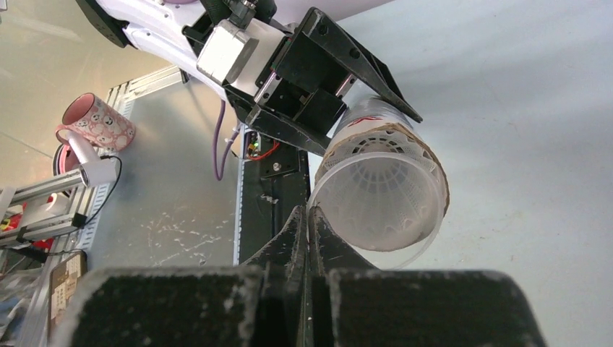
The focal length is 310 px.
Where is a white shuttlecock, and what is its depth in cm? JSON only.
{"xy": [379, 199], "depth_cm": 17.6}
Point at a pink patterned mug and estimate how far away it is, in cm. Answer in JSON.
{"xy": [97, 123], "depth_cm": 66.4}
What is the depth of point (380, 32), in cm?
61.9
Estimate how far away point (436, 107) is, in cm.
49.3
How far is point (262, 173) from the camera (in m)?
0.548
